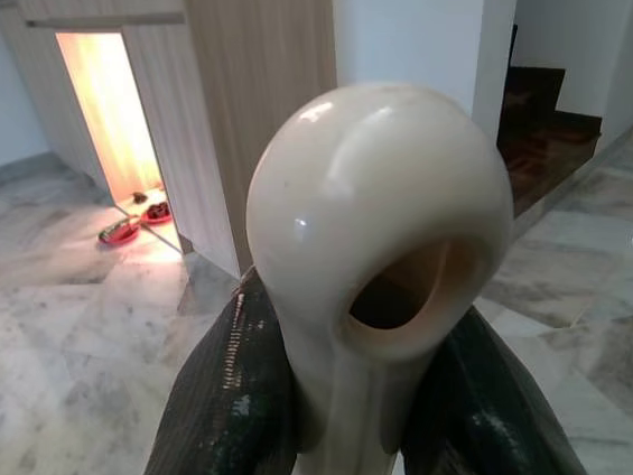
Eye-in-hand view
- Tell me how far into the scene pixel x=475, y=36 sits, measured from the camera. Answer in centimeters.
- Pixel x=475, y=36 sits about 104.1 centimeters away.
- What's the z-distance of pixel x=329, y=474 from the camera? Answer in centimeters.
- About 7.9 centimeters from the camera.
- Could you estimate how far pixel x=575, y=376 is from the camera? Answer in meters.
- Somewhere near 1.078 meters.
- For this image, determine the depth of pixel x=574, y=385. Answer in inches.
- Depth: 41.6 inches.
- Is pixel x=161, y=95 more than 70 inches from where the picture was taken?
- No
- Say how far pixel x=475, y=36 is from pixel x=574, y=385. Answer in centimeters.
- About 83.3 centimeters, straight-line.
